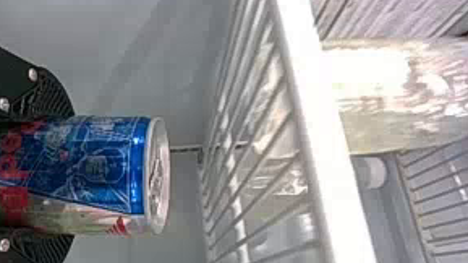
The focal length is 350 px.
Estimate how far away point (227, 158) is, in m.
0.283
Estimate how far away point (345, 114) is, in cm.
16.8
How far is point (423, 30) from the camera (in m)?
0.276
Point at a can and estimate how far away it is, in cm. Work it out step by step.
Pixel: (70, 176)
Endpoints: (32, 124), (32, 226)
Size in the image = 226 - 124 = 102 px
Physical size ≈ 4.3 cm
Depth = focal length * physical size / size in the image = 350 * 4.3 / 102 = 14.8 cm
